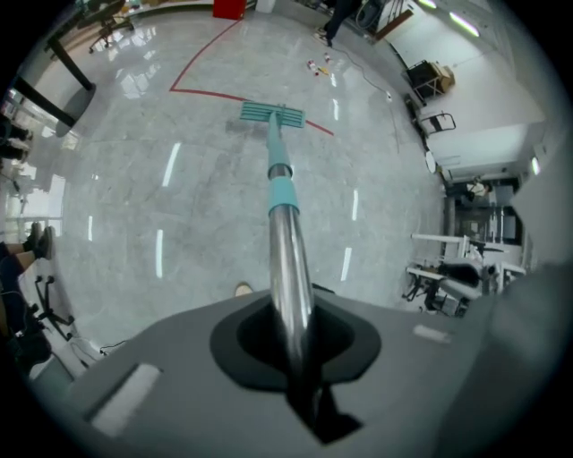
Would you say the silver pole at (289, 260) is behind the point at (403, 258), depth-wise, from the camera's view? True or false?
false

